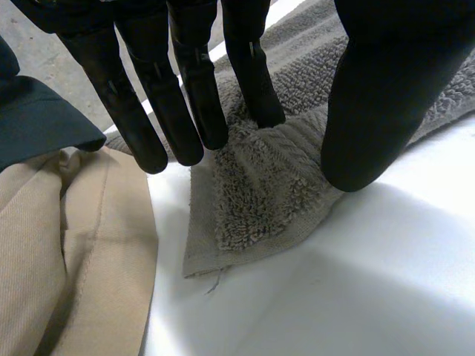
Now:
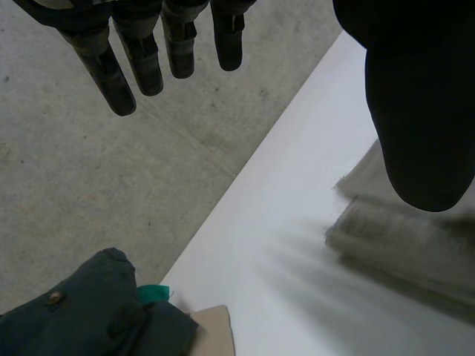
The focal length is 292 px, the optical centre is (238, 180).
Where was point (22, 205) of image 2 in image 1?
out of view
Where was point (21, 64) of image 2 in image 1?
out of view
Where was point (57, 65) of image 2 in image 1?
out of view
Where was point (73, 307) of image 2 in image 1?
out of view
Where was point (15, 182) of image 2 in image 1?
out of view
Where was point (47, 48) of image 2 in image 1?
out of view
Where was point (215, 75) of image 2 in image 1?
out of view
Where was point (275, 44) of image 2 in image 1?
out of view
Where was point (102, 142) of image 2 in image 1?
out of view
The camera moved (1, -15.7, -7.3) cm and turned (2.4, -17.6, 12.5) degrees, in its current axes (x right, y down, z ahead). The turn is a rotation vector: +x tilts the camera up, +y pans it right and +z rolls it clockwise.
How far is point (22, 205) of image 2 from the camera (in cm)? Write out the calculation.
In image 1: out of view, so can't triangulate
Depth ≈ 57.0 cm
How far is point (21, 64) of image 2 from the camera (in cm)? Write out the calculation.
In image 1: out of view, so can't triangulate
Depth ≈ 56.1 cm
